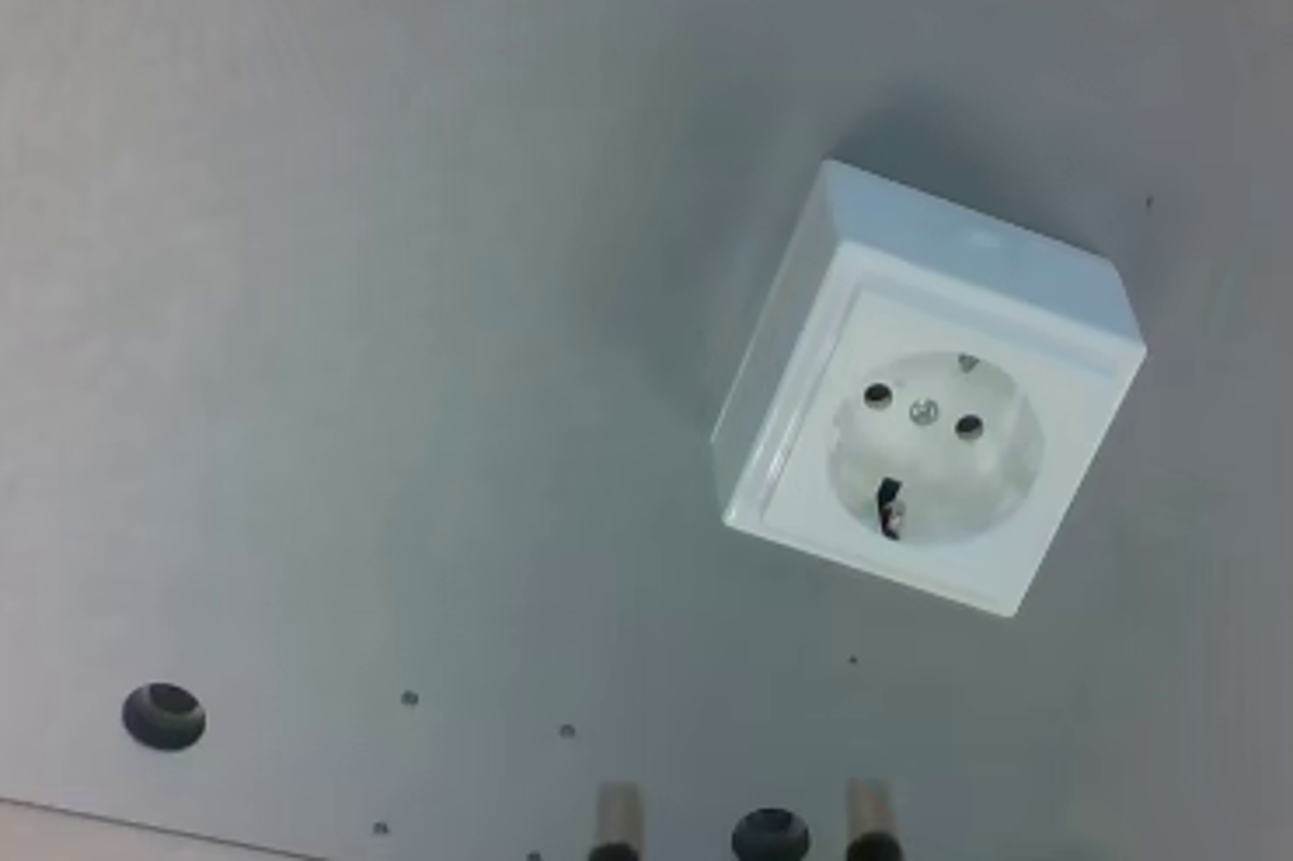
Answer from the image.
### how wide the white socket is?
approx. 2.7 inches

